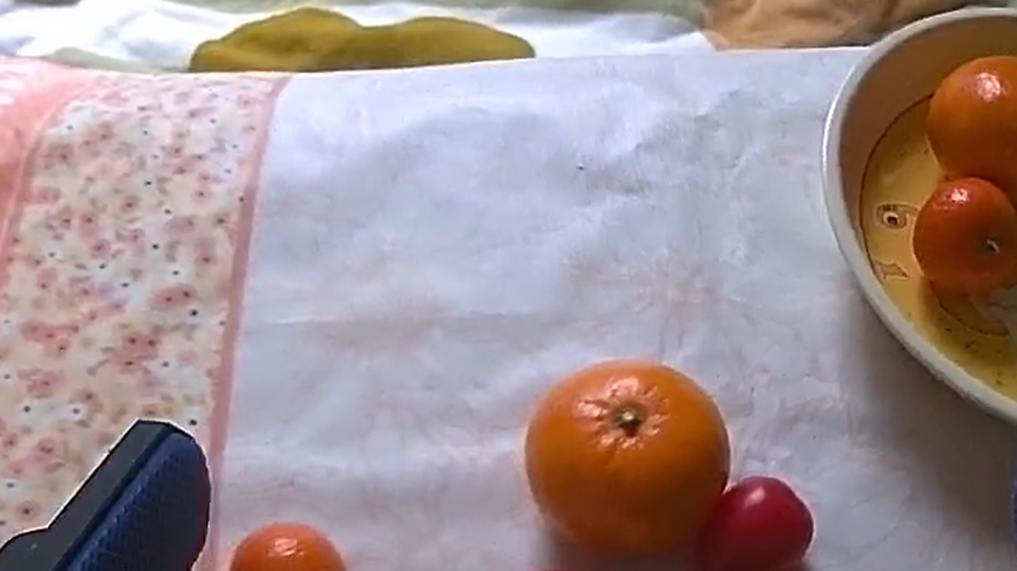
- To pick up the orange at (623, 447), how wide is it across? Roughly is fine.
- Around 0.06 metres, I'd say.
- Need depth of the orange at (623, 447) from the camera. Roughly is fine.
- It's roughly 0.25 metres from the lens.
